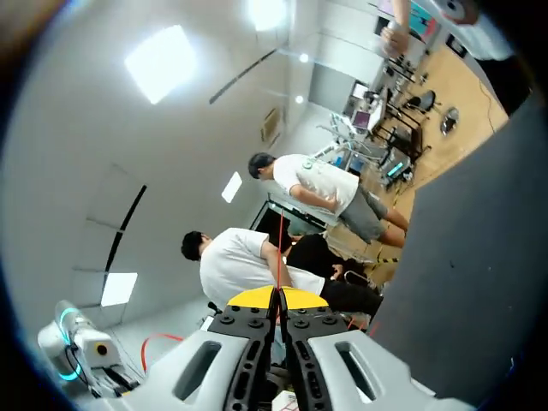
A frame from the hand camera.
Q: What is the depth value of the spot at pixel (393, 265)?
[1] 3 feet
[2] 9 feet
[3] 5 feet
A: 3
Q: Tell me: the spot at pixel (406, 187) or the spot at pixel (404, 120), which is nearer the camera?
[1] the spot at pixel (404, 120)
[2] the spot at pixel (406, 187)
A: 2
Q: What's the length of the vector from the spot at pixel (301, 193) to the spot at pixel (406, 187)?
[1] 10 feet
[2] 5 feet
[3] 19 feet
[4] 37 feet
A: 2
